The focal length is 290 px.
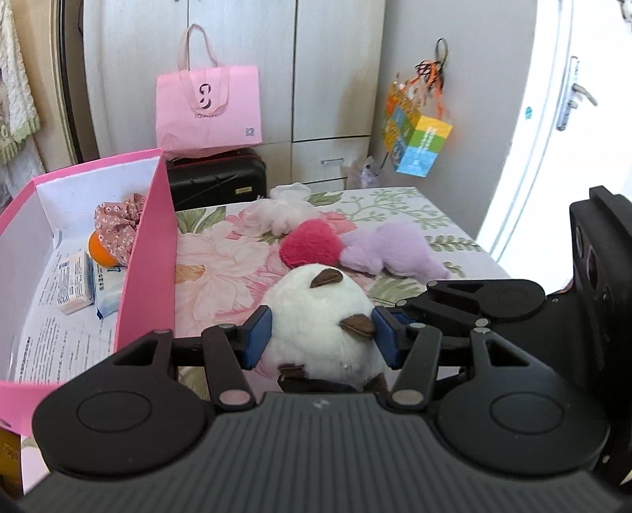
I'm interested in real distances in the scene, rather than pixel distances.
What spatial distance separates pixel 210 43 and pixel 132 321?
0.909 m

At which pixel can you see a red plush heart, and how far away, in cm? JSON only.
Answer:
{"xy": [312, 245], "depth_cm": 30.1}

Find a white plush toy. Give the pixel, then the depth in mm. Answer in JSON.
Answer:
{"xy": [316, 308], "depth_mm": 141}

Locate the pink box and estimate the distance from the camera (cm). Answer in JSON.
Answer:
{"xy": [150, 253], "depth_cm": 19.9}

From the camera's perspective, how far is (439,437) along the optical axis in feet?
0.155

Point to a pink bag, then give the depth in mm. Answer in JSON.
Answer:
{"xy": [209, 111], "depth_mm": 747}

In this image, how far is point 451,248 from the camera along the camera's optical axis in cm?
36.9

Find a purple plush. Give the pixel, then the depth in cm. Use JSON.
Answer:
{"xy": [395, 253], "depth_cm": 30.1}

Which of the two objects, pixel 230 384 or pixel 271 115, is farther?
pixel 271 115

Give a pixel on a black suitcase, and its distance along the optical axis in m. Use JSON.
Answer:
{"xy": [217, 178], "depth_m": 0.785}

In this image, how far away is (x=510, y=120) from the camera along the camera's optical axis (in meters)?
0.538

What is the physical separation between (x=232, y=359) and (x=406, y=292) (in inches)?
9.96

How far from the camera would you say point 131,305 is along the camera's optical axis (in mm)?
139

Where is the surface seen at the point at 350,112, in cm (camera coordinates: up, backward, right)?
(51.1, -106.5, 12.2)

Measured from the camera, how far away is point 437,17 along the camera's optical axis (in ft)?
2.130

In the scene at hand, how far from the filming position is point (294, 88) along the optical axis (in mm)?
921

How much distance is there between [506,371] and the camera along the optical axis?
0.062 meters

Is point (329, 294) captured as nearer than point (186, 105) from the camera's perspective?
Yes

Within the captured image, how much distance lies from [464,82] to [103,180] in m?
0.828

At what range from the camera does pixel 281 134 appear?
1.015 m

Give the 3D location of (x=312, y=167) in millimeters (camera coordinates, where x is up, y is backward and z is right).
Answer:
(306, -1153, -24)

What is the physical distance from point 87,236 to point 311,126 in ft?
2.938

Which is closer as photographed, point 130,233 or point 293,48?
point 130,233
